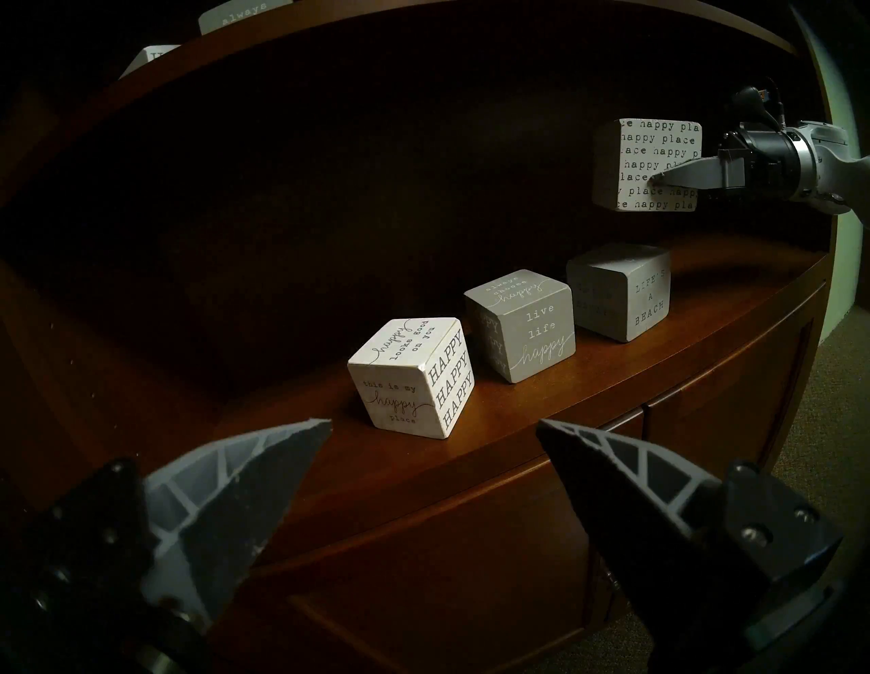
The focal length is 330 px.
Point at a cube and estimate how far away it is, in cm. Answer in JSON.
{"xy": [412, 375], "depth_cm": 25.1}
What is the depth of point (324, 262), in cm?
45.6
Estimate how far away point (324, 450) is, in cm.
30.4
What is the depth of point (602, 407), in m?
0.276
